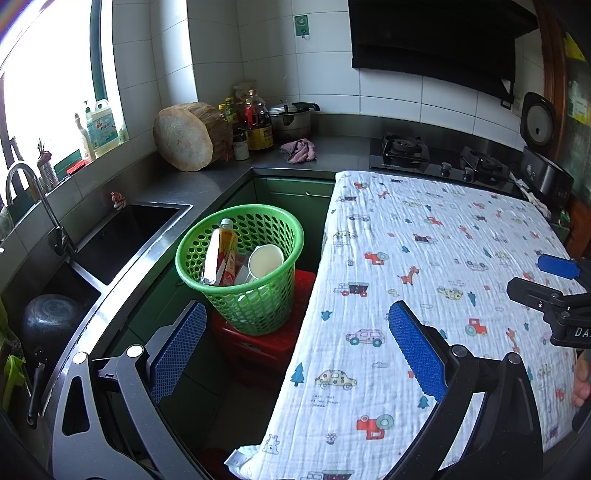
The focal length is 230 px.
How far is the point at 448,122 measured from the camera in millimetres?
894

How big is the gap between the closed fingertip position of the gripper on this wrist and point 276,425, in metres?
0.200

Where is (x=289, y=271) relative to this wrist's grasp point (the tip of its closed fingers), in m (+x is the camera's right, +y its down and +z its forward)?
(-0.016, 0.030, 0.309)

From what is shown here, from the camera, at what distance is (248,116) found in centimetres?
84.9

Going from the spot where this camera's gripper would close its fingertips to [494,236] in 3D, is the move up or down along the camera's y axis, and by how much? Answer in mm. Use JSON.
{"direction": "up", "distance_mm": 40}

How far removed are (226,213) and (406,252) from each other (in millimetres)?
421

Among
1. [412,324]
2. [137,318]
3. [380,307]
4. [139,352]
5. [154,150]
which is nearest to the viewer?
[139,352]

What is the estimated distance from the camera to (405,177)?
65.8 centimetres

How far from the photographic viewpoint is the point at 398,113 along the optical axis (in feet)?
3.193

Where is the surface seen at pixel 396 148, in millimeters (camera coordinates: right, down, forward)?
(412, -373, 837)

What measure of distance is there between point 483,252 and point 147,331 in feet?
2.594

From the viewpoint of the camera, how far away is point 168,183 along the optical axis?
2.665 feet

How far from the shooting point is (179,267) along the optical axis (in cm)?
39.9

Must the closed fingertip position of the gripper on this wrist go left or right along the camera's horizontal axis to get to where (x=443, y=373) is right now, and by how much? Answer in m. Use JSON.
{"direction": "right", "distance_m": 0.052}

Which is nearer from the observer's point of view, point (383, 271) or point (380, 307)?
point (380, 307)

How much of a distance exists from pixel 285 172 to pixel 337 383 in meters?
0.713

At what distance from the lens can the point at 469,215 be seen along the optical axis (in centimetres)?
48.0

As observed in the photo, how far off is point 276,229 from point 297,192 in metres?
0.334

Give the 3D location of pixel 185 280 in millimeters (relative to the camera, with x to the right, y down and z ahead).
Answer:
(-204, 75, 373)

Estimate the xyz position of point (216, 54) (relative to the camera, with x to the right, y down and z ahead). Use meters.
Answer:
(-0.393, -0.892, 0.780)

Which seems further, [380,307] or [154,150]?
[154,150]

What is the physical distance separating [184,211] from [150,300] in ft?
0.950

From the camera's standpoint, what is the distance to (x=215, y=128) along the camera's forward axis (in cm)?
72.6

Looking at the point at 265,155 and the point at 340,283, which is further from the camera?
the point at 265,155

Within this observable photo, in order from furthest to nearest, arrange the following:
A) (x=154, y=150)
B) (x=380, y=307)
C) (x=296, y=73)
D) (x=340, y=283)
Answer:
1. (x=296, y=73)
2. (x=154, y=150)
3. (x=340, y=283)
4. (x=380, y=307)

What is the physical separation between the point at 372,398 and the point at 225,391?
0.856 metres

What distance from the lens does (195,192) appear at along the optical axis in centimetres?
71.1
